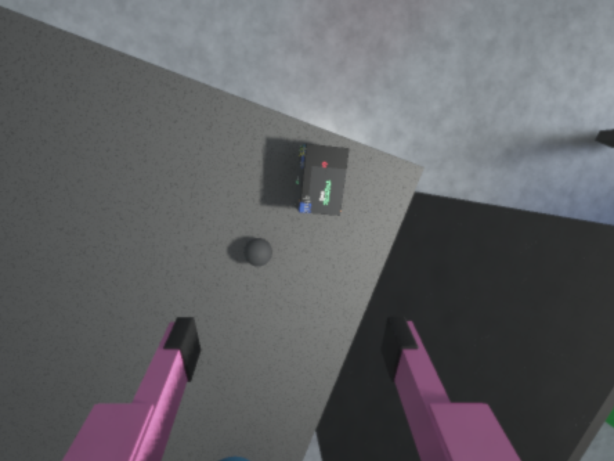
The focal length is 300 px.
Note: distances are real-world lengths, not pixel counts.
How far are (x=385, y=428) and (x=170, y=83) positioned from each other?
961mm

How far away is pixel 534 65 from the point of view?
1.227 metres

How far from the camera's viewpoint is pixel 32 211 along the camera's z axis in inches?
15.82

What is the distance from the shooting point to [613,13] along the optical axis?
1.231 m

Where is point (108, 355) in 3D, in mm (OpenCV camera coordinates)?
(-323, 202, 463)

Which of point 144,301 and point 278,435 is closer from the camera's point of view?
point 144,301

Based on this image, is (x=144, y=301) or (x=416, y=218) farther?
(x=416, y=218)

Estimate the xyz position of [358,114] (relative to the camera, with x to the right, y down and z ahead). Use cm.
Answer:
(19.5, -44.3, 115.9)

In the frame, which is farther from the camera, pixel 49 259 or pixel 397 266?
pixel 397 266

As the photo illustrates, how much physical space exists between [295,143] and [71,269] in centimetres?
38.4

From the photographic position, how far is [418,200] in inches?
41.07

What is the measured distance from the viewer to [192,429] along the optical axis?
0.516 meters

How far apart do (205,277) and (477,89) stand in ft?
4.186

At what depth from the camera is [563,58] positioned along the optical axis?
123.9 centimetres

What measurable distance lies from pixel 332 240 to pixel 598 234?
428 mm

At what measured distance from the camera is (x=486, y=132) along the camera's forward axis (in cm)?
125.4

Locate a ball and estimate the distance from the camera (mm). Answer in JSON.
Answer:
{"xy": [257, 252], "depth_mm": 423}

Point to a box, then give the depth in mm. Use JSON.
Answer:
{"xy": [321, 179], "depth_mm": 392}

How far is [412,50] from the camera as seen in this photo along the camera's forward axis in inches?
44.92
